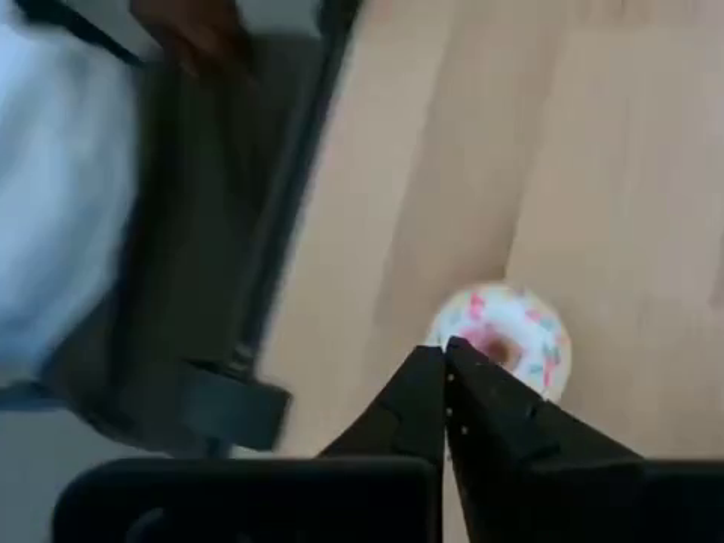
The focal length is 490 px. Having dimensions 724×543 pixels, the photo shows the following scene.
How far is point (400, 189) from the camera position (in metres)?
0.181

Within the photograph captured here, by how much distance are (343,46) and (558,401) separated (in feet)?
0.524

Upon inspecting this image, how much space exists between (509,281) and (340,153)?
0.271 feet

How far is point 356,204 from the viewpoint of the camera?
18.7cm

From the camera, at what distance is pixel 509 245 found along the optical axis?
164 millimetres

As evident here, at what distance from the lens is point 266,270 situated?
0.196m

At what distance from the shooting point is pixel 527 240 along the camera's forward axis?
6.36 inches

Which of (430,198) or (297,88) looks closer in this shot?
(430,198)

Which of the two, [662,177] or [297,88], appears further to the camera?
[297,88]

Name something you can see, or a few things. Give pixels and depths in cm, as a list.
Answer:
- pink donut (515, 335): 14.2 cm

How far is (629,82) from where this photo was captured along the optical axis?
0.158 metres

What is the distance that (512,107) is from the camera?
0.171 m

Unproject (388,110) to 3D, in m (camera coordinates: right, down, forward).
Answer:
(0.010, -0.062, 0.189)

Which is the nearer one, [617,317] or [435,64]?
[617,317]

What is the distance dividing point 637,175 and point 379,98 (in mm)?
98

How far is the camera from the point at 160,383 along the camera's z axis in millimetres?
212

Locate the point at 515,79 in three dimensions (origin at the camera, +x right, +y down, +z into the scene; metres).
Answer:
(0.056, -0.070, 0.173)

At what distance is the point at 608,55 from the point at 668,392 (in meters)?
0.114
